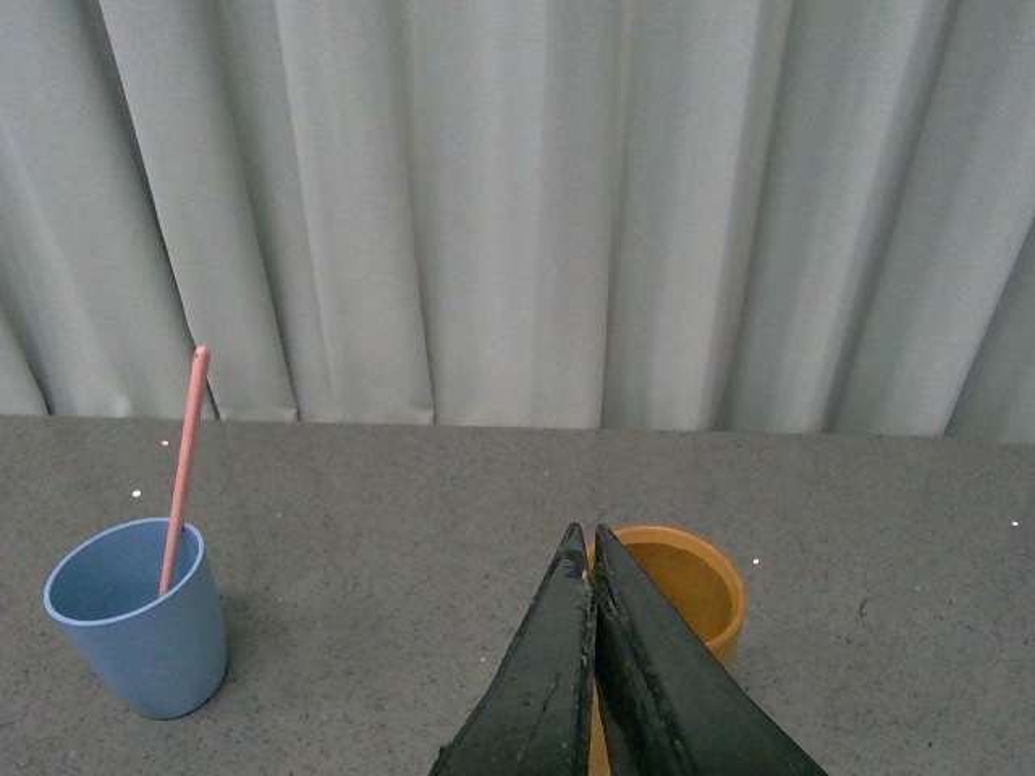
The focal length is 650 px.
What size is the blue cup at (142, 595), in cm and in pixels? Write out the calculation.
Real size ~ 11.6 cm
Edges: (96, 536), (215, 689)
Size in pixels = sqrt((215 - 96)**2 + (689 - 536)**2) = 194 px
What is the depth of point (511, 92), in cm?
49.6
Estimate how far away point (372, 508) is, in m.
0.549
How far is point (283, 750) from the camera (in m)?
0.367
